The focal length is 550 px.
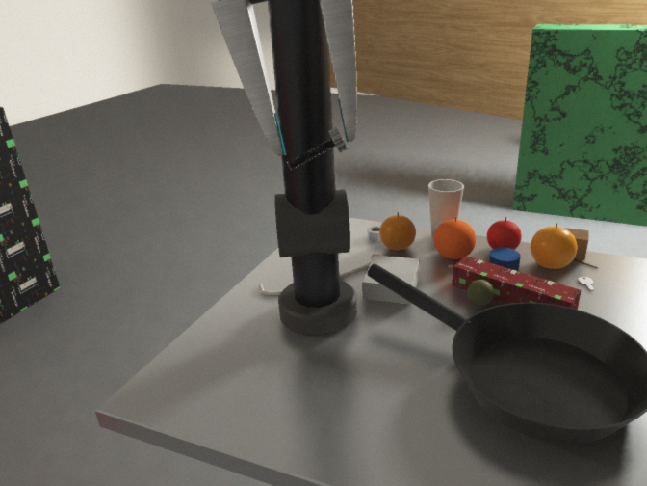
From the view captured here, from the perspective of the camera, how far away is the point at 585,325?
72.5 centimetres

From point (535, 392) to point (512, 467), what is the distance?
4.74 inches

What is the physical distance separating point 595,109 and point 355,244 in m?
1.96

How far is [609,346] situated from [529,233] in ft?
6.54

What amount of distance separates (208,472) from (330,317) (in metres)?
0.89

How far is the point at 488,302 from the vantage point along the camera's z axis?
2.712ft

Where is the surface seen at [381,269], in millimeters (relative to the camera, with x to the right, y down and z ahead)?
(88, 40, 812)

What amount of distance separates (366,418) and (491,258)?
41.2 centimetres

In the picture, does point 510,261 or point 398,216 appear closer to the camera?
point 510,261

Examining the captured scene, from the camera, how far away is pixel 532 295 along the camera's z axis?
2.631 feet

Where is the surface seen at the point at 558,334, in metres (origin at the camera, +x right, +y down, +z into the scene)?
(0.329, 0.127, 0.743)

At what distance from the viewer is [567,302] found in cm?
76.9

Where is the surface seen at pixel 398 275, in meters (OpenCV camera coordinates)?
(0.121, 0.052, 0.872)

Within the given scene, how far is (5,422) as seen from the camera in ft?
5.46

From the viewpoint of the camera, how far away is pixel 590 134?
2517 millimetres

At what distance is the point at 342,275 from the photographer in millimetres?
936

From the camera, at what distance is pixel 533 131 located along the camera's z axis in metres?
2.62

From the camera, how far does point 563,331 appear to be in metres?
0.74

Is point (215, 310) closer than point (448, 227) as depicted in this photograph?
Yes

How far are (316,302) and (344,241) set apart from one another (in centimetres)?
10.9
